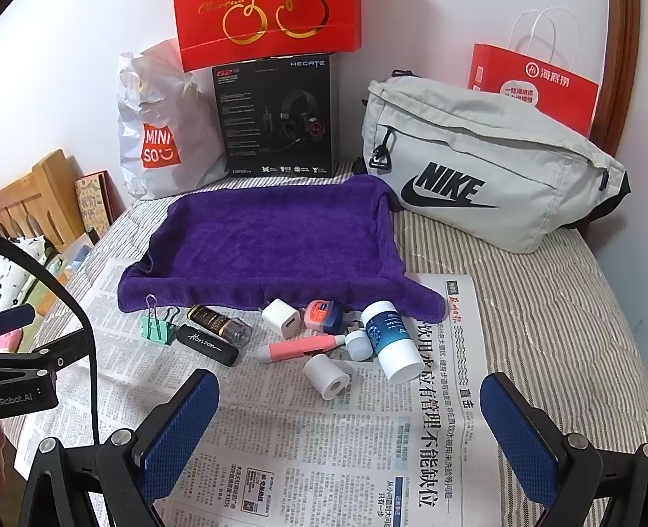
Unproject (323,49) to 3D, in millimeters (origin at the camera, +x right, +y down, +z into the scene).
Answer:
(-8, -334, 395)

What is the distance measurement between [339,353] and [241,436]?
12.4 centimetres

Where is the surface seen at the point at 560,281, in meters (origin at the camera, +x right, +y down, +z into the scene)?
(0.331, 0.020, 0.338)

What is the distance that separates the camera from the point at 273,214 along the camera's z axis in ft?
1.55

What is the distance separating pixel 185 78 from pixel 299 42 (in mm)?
211

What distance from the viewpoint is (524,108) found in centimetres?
32.1

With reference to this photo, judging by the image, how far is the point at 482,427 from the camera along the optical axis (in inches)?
8.42

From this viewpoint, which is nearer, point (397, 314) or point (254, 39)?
point (397, 314)

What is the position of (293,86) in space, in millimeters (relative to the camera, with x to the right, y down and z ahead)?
(-56, -295, 450)

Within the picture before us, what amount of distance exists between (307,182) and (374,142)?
161 mm

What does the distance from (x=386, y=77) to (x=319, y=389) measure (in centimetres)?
53.3

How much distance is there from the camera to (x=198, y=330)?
12.18 inches

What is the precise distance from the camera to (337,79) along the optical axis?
0.49 meters

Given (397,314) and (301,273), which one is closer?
(397,314)

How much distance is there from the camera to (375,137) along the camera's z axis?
43.5 centimetres

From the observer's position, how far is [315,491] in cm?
19.1

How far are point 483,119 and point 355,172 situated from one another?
0.27 metres

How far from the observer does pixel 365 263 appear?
0.37 meters

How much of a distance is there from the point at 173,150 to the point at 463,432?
58.0 cm

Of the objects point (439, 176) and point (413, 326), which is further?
point (439, 176)

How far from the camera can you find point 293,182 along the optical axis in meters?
0.55
